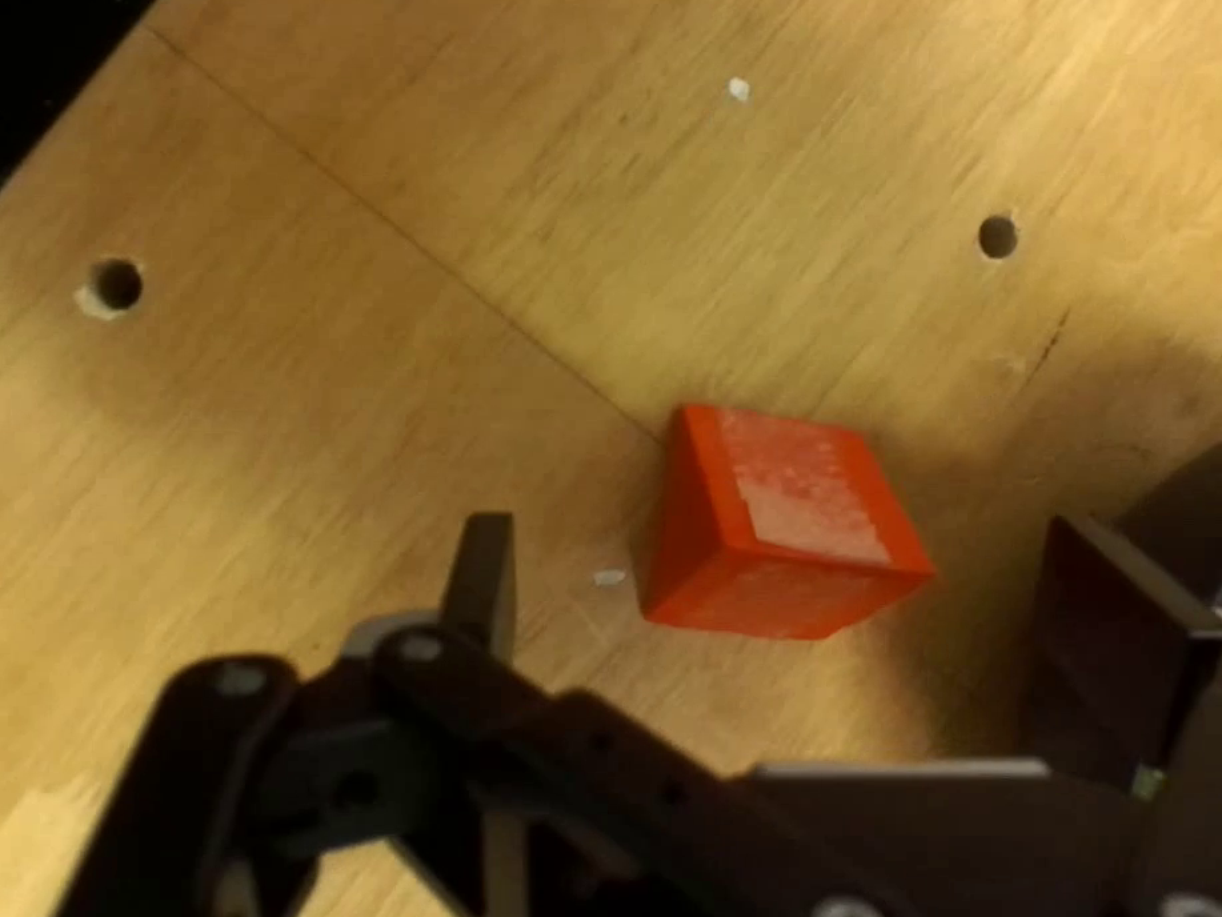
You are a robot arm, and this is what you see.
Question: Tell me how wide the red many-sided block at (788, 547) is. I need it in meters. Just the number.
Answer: 0.050

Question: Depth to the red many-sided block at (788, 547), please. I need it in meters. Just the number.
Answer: 0.164

